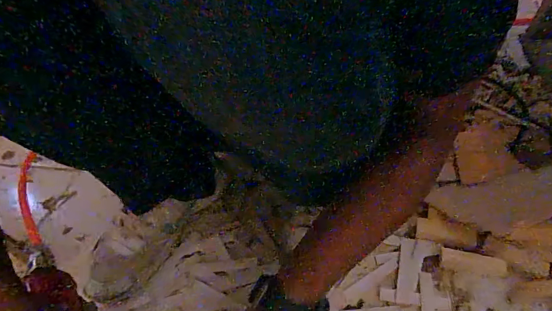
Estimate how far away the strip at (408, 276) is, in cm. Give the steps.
Endpoints: (411, 239), (406, 304)
Physical size ≈ 8.3 cm
Size in pixels = √((411 − 406)² + (304 − 239)²) = 65 px
Focal length ≈ 350 px
Depth = focal length × physical size ÷ size in pixels = 350 × 8.3 ÷ 65 = 44.7 cm
